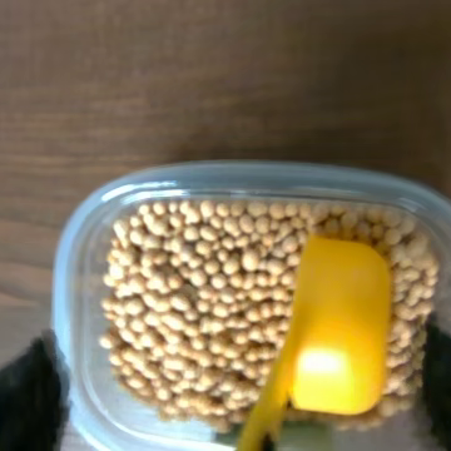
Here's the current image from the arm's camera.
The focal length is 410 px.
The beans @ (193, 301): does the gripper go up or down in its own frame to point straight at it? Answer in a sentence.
Shift down.
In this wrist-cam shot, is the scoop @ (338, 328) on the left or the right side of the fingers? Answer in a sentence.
The answer is right.
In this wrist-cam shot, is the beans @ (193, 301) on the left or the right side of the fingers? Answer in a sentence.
The answer is left.
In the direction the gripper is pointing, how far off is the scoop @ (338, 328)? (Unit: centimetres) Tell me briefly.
Still 4.3 centimeters.
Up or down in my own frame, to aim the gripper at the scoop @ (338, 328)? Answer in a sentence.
Move down.
